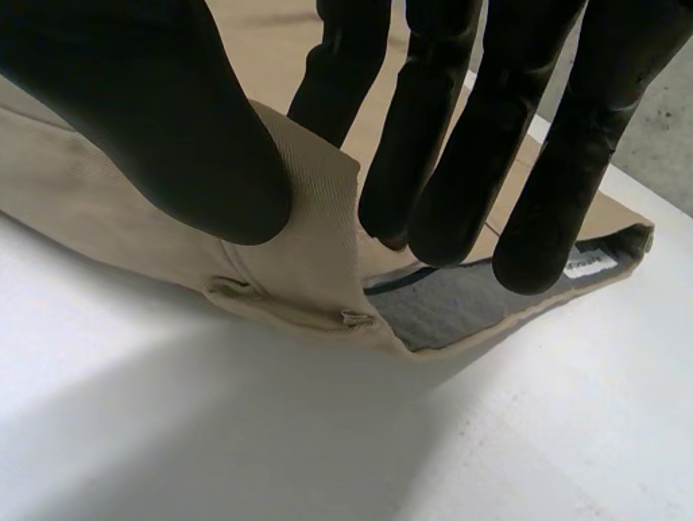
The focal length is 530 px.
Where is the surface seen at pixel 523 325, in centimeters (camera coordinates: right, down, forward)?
(11.9, 4.4, 35.2)

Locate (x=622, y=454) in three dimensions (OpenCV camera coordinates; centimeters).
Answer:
(16.5, 11.6, 30.6)

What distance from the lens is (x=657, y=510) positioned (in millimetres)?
289

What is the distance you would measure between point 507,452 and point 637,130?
19.66 inches

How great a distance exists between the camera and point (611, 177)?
0.61 meters

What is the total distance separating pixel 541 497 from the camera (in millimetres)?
267

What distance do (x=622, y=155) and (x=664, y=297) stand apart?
0.848 feet

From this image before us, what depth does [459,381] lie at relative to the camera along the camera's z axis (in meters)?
0.30

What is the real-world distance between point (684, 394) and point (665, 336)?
5.4 cm

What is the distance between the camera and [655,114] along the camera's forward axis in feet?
1.99

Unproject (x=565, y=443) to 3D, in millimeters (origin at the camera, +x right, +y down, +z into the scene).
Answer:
(126, 105, 296)

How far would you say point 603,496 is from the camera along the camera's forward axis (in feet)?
0.92

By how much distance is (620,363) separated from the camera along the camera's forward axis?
1.177 feet

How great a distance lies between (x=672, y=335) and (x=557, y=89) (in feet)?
1.22

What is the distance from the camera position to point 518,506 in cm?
25.9

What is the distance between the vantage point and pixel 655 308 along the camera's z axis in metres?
0.42

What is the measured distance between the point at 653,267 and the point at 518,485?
301mm
